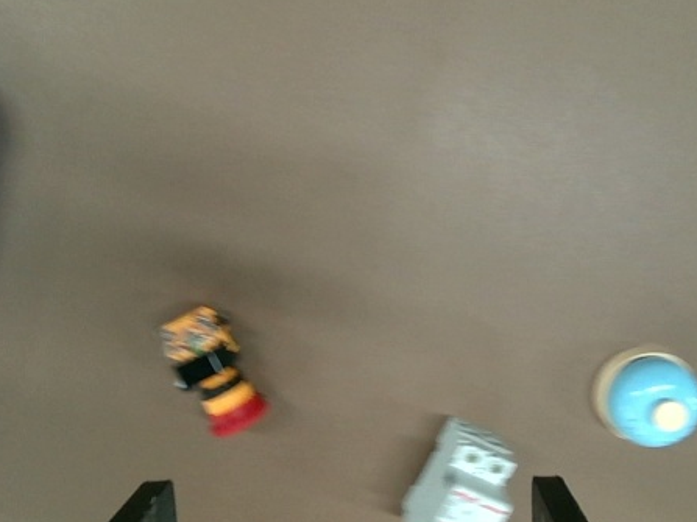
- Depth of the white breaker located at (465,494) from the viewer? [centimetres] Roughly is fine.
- 34 centimeters
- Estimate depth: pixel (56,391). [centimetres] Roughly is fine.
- 40 centimeters
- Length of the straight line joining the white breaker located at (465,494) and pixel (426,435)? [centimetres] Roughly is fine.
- 6 centimeters
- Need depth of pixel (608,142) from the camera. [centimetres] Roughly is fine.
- 36 centimeters
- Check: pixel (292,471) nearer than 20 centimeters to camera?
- No
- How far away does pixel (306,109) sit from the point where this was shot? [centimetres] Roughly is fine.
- 37 centimeters
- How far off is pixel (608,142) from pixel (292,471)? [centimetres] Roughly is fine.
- 30 centimeters
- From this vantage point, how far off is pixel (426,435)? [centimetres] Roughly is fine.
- 40 centimeters
